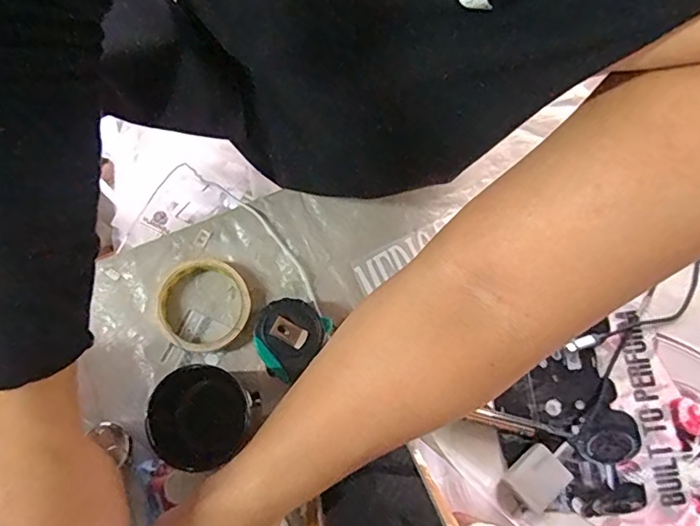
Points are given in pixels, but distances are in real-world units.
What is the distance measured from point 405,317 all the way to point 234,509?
16.4cm

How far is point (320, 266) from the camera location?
1.829 feet

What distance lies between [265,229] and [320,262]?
6.5cm

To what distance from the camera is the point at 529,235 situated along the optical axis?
0.842 ft

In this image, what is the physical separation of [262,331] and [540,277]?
0.974ft

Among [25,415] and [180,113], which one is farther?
[180,113]

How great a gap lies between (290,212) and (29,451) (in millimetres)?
344

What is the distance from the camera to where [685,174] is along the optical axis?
21.5cm

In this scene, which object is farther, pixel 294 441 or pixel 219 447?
pixel 219 447

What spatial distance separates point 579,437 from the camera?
535mm

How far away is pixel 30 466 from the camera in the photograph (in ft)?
0.88

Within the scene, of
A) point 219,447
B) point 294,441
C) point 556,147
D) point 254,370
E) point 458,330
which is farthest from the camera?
point 254,370

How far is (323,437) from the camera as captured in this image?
321mm

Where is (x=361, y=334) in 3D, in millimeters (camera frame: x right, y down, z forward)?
(6, 42, 318)

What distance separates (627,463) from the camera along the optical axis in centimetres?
53.8

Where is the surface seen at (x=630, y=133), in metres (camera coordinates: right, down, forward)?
(0.111, -0.052, 0.226)

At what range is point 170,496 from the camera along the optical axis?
0.46 m

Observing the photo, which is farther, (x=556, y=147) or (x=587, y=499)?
(x=587, y=499)

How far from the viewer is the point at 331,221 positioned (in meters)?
0.57

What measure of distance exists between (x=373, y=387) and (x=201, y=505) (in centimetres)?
14.3

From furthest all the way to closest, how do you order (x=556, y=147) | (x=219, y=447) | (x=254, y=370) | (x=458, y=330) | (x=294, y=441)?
(x=254, y=370), (x=219, y=447), (x=294, y=441), (x=458, y=330), (x=556, y=147)

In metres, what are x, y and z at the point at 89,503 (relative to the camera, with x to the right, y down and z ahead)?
(-0.145, 0.134, 0.294)

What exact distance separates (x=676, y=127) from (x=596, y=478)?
0.42m
